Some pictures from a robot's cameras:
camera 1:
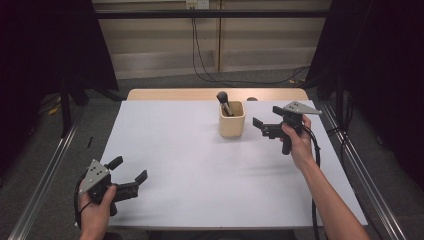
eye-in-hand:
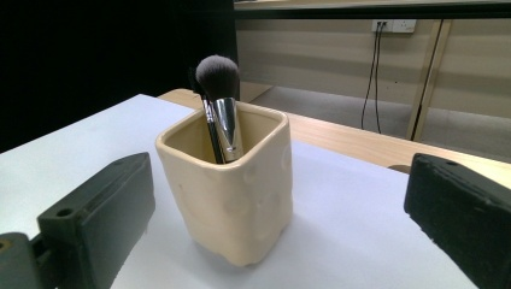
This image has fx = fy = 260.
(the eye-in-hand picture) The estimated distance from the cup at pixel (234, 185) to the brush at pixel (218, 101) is 8 cm.
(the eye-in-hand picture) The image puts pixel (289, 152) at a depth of 20 cm.
